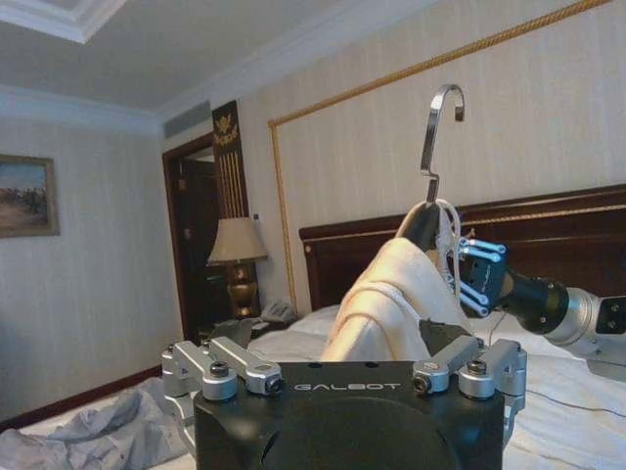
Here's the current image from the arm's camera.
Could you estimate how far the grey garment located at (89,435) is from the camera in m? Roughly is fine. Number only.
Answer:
1.0
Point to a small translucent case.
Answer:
Not found
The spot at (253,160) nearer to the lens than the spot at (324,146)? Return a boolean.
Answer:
False
